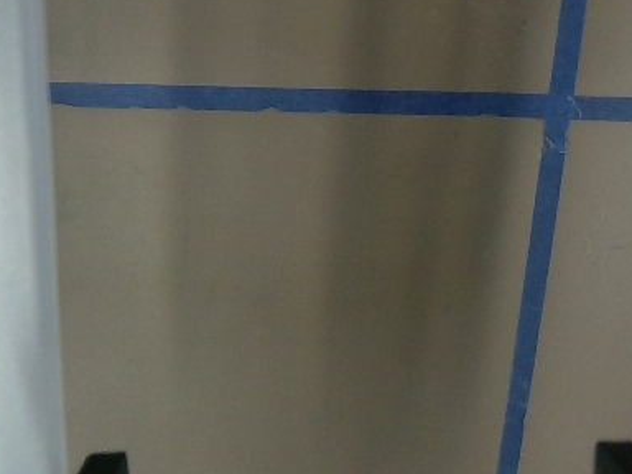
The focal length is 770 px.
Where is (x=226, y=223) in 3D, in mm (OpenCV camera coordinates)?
(-38, -6, 325)

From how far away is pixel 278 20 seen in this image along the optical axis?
0.291 metres

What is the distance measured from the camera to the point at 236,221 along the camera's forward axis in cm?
32.5

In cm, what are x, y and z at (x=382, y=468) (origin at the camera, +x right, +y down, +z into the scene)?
(3.2, 11.1, 37.7)

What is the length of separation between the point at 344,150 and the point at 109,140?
0.097 metres

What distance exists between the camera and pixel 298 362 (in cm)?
35.3

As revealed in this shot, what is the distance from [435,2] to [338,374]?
170 mm

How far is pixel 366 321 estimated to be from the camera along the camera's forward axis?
34.5 cm

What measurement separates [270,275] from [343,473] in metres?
0.111

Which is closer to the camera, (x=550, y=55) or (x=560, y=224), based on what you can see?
(x=550, y=55)

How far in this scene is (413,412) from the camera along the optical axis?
0.364 meters

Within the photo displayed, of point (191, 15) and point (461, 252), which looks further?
point (461, 252)

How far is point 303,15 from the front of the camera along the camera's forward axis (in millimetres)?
291

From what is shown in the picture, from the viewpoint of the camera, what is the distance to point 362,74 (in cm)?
30.0

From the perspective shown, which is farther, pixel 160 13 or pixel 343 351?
pixel 343 351

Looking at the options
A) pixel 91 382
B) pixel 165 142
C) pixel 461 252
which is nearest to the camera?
pixel 165 142

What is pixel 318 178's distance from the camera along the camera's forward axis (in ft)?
1.042

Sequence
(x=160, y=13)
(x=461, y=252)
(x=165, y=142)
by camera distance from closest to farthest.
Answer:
(x=160, y=13) → (x=165, y=142) → (x=461, y=252)

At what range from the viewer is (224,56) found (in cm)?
29.7

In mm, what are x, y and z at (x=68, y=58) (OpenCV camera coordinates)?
(-98, -70, 296)

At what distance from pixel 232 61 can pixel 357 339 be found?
13.6cm

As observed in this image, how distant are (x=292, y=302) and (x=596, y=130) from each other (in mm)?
147

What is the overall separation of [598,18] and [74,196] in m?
0.222
